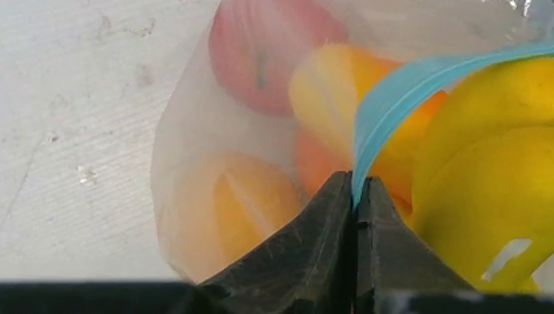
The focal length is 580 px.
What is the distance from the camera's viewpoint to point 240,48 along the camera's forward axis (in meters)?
0.362

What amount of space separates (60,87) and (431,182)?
0.938ft

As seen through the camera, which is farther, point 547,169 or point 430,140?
point 430,140

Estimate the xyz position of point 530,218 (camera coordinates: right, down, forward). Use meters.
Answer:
(0.056, 0.014, 0.121)

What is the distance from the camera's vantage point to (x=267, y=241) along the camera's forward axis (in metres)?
0.098

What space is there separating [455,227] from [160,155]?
10.34 inches

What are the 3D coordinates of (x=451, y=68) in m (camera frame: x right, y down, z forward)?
(0.044, -0.022, 0.141)

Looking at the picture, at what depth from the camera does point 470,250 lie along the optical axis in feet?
0.424

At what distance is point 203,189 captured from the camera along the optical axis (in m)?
0.360

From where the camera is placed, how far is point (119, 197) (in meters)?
0.368

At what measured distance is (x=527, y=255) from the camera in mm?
124

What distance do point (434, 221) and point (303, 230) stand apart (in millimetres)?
48

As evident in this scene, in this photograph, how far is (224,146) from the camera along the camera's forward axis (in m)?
0.362

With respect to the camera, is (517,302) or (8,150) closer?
(517,302)

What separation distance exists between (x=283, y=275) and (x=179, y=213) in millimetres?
286

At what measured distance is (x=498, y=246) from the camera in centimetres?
12.5

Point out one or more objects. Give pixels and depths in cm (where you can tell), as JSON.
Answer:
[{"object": "teal zipper", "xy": [417, 78]}, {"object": "yellow bananas", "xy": [523, 154], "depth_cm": 12.3}, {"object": "red apple", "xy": [262, 38]}, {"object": "clear zip-top bag", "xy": [204, 127]}]
